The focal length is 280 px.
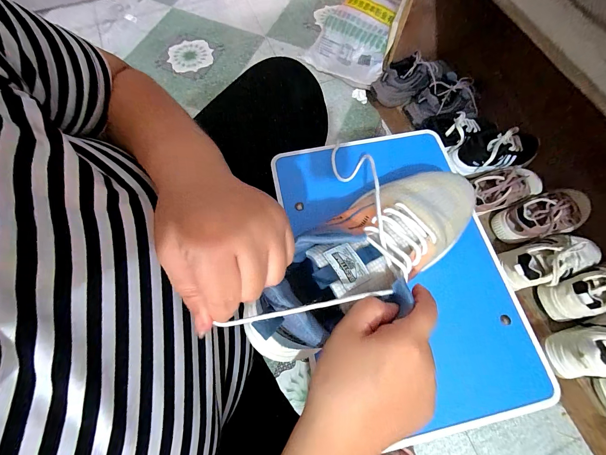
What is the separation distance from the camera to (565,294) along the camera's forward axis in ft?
1.93

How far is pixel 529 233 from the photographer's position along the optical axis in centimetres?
63.7

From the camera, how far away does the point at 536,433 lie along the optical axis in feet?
2.10

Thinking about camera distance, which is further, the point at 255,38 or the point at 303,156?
the point at 255,38

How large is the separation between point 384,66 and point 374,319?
885 mm

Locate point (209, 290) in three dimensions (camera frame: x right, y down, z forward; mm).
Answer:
(-51, 35, 152)

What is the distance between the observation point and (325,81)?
1.00m

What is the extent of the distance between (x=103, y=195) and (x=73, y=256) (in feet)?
0.15

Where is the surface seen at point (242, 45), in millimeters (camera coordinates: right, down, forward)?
(-232, -691, 1054)

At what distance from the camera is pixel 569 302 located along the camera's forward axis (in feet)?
1.90

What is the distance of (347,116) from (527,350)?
2.821 ft

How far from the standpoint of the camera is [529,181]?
67.4 centimetres

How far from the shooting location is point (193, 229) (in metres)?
0.15

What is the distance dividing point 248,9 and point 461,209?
1260 mm

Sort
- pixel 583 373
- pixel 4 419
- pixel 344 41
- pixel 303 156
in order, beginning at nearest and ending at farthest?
pixel 4 419 → pixel 303 156 → pixel 583 373 → pixel 344 41

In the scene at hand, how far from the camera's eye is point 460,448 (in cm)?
62.1

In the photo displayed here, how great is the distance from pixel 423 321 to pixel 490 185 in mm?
631

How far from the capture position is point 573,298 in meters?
0.57

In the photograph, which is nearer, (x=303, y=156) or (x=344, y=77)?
(x=303, y=156)

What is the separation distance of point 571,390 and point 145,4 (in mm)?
1829

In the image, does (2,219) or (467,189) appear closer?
(2,219)

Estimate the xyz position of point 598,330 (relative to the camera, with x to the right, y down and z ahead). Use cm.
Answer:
(58.9, 20.5, 55.3)

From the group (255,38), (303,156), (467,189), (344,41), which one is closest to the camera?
(467,189)
